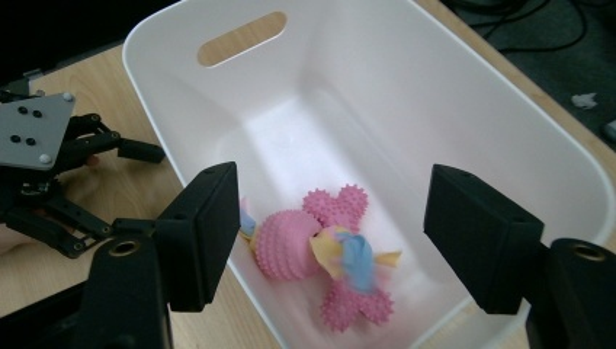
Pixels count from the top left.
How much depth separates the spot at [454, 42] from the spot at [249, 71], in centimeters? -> roughly 9.6 cm
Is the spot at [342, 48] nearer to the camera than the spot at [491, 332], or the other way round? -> the spot at [491, 332]
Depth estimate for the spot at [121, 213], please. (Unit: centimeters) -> roughly 30.5 cm
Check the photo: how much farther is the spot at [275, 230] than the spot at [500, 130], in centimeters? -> roughly 5.5 cm
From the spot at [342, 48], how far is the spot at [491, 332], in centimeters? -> roughly 24.8 cm
